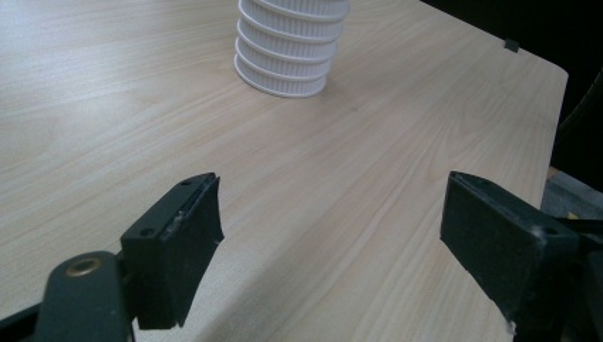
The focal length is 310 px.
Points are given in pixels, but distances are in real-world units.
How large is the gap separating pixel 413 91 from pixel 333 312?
0.229 meters

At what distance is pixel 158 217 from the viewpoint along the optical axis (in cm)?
7.1

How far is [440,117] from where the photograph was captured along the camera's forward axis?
27.2 centimetres

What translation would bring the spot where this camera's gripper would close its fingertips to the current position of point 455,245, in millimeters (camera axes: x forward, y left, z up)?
(-24, -36, -14)

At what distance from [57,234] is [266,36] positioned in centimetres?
16.3

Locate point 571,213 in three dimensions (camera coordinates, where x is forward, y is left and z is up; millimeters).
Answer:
(1311, -1153, -178)

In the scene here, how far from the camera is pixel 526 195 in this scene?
225mm

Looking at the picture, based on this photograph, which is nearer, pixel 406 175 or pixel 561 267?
pixel 561 267

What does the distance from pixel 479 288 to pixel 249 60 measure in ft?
0.672

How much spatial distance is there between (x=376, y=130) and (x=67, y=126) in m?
0.200

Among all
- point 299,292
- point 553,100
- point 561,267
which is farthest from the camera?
point 553,100

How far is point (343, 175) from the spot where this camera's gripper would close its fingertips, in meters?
0.083

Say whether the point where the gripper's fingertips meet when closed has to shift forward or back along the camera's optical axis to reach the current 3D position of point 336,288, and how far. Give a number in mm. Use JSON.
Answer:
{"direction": "forward", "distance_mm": 30}

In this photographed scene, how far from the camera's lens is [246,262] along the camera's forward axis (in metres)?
0.143

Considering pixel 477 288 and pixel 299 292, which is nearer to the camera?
pixel 299 292

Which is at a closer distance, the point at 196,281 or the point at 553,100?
the point at 196,281

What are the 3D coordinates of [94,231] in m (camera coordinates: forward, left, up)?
(0.136, 0.092, -0.027)

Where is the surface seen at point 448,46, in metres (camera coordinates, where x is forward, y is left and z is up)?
(0.406, -0.194, 0.165)

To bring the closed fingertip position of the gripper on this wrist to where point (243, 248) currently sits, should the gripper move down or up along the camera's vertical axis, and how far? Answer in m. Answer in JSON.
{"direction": "down", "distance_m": 0.029}

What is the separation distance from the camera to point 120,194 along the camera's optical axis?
15.2 centimetres

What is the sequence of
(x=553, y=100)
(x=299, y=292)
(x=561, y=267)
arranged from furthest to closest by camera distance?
(x=553, y=100), (x=299, y=292), (x=561, y=267)

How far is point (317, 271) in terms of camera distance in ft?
0.484

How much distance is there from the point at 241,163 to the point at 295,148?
38mm

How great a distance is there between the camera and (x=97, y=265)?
6.2 centimetres

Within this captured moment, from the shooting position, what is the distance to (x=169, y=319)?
0.068 metres

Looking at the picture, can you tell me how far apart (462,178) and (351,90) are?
0.195 m

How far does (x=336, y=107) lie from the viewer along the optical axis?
245 mm
